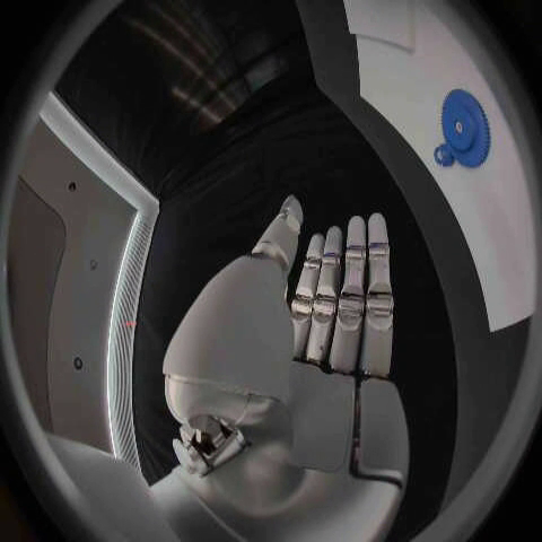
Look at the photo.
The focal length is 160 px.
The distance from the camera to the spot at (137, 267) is 1043 mm.
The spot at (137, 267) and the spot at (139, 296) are 216 mm apart.
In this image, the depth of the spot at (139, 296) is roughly 1020 mm.
